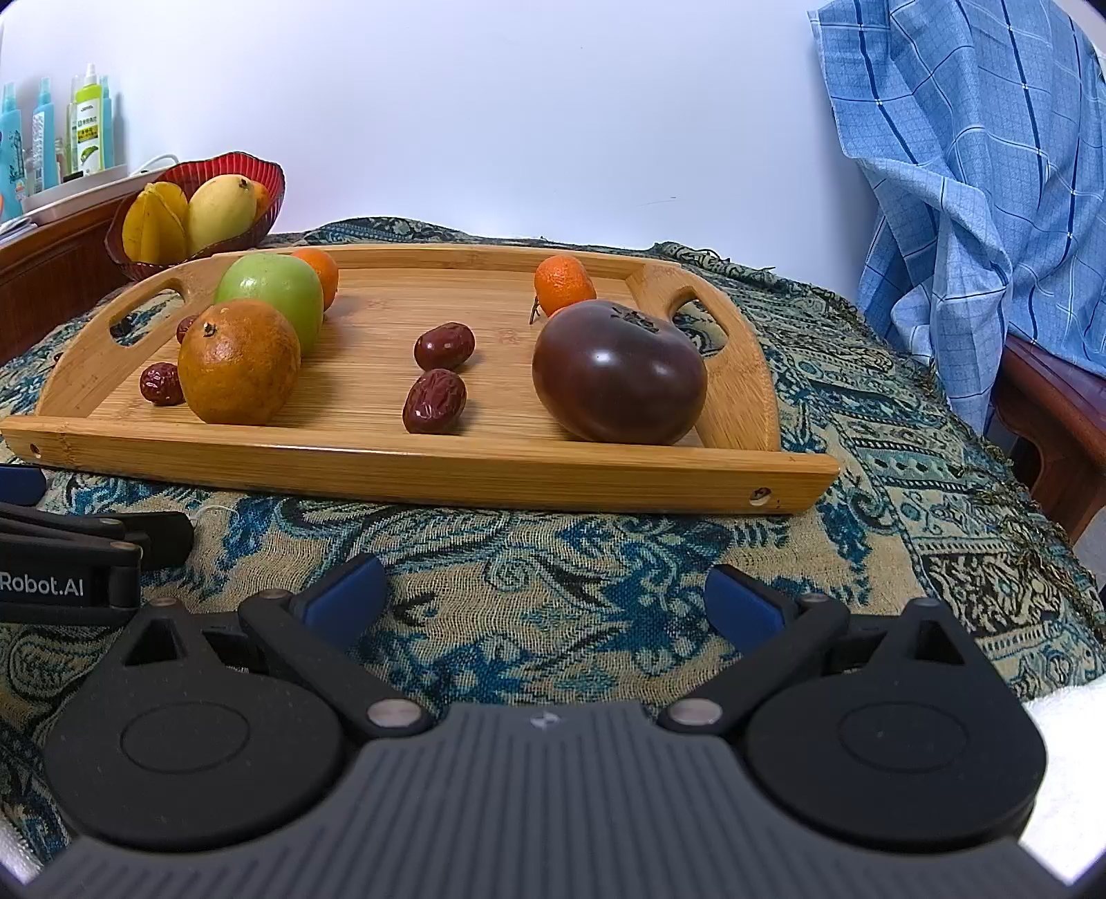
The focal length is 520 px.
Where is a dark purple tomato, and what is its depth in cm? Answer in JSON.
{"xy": [619, 374], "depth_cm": 16.9}
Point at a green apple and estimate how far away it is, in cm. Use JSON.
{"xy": [277, 288], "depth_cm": 20.7}
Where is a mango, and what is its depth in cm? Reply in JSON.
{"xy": [222, 208], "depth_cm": 39.3}
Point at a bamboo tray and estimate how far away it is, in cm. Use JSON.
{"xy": [415, 464], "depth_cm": 16.3}
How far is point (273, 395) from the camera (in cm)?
17.9
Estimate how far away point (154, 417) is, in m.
0.193
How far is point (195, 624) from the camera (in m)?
0.069
